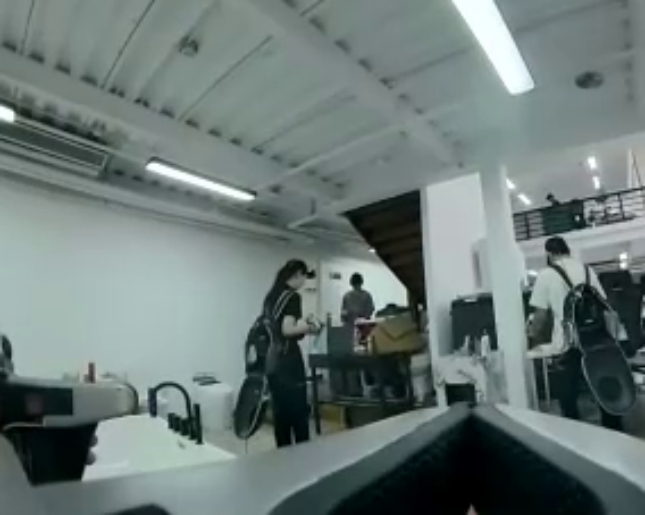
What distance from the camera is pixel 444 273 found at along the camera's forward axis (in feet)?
13.345

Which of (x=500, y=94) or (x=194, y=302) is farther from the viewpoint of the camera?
(x=194, y=302)

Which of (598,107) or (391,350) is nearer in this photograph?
(598,107)

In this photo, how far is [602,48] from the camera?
172.3 centimetres

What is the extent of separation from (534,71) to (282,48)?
2011 millimetres

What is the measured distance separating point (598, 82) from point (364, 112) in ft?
6.986

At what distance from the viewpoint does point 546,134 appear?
283.8cm

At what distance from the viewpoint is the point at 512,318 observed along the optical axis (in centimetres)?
288.3

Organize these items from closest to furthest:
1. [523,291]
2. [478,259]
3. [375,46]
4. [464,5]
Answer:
[464,5] < [375,46] < [523,291] < [478,259]

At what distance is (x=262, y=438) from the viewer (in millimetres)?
4074

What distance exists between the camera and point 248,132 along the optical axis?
3.768m

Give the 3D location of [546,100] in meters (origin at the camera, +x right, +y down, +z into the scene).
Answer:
(1.956, -1.501, 2.517)

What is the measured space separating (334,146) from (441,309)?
2272 mm

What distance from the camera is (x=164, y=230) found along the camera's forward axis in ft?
17.068

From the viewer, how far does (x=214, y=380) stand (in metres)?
5.262

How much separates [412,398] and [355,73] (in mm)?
3290

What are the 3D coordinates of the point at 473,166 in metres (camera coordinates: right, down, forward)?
(1.596, -1.018, 3.436)

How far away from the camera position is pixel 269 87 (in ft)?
9.759

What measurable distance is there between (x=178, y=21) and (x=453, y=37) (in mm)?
1960

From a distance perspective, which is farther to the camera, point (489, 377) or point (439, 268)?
point (439, 268)

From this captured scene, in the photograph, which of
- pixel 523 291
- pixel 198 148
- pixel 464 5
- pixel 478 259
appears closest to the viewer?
pixel 464 5

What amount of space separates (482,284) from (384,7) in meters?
3.961

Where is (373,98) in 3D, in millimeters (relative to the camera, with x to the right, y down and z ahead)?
(340, -1260, 2602)
